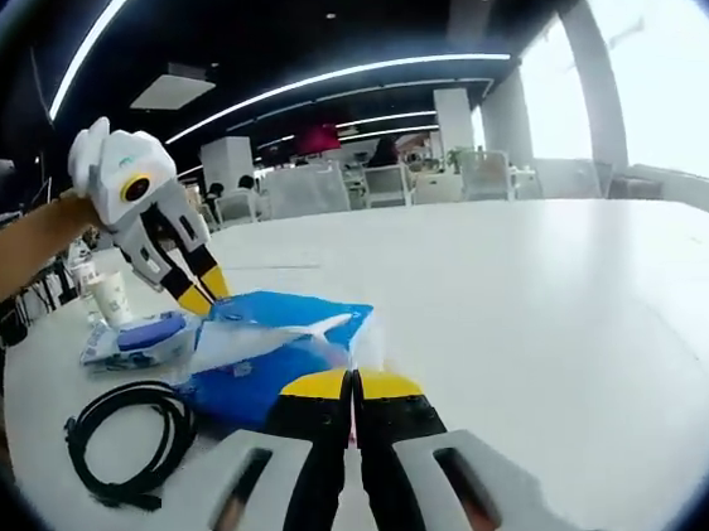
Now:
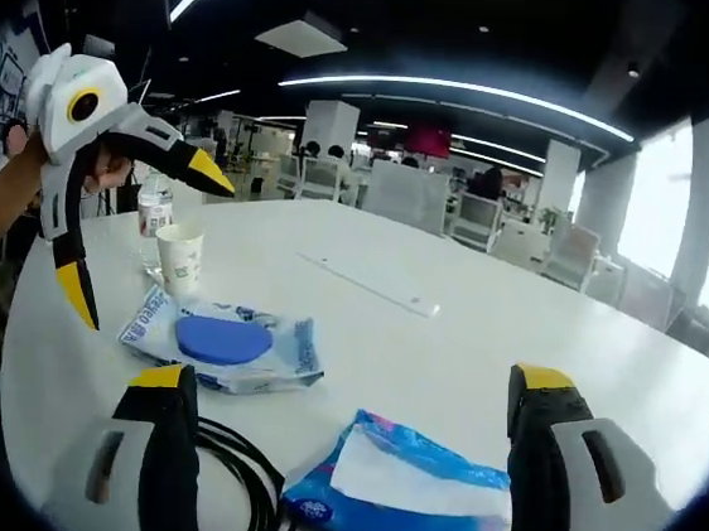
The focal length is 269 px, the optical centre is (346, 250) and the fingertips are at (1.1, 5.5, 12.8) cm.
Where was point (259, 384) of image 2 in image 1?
[174, 348]
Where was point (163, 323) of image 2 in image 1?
[108, 343]
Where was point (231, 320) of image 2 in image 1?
[155, 322]
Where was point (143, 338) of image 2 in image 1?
[95, 355]
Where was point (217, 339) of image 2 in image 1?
[143, 335]
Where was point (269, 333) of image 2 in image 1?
[183, 319]
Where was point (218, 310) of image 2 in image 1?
[146, 321]
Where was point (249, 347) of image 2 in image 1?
[166, 331]
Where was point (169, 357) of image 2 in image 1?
[112, 354]
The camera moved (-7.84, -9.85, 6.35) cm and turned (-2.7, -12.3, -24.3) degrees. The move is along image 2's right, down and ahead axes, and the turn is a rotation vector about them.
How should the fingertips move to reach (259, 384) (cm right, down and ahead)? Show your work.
Same point in image 1: (174, 348)
Lens distortion: too large to triangulate
Depth ≈ 20.5 cm
Right of the camera ≈ -7.6 cm
Down from the camera ≈ 11.6 cm
From the fingertips = (right, down, depth) - fingertips = (-7.6, 11.6, 20.5) - (1.1, 5.5, 12.8) = (-8.7, 6.1, 7.7) cm
Would closing now pinch that exact spot? no
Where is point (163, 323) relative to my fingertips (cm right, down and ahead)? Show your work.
Same point in image 1: (108, 343)
Lens distortion: too large to triangulate
Depth ≈ 23.3 cm
Right of the camera ≈ -19.8 cm
Down from the camera ≈ 7.9 cm
From the fingertips = (right, down, depth) - fingertips = (-19.8, 7.9, 23.3) - (1.1, 5.5, 12.8) = (-20.9, 2.4, 10.5) cm
Would closing now pinch that exact spot? no
